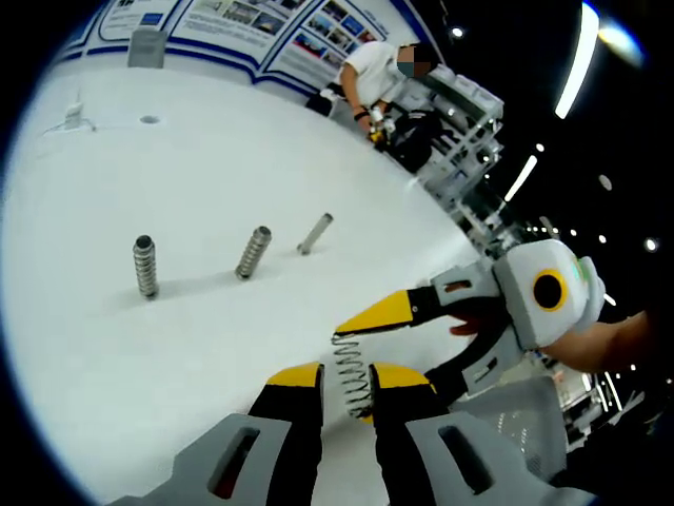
Between the person seen at 384,74 and the spot at 411,266, the one closer to the camera is the spot at 411,266.
Measured in 3D, the distance from the person seen at 384,74 to the spot at 352,93 is 26.9 centimetres.
Ranking the spot at 238,79 and the spot at 283,229 by depth, the farther comes out as the spot at 238,79.
Of the spot at 530,231 and the spot at 384,141, the one in front from the camera's view is the spot at 384,141.
The camera sees the spot at 411,99 at a depth of 203.0 centimetres.
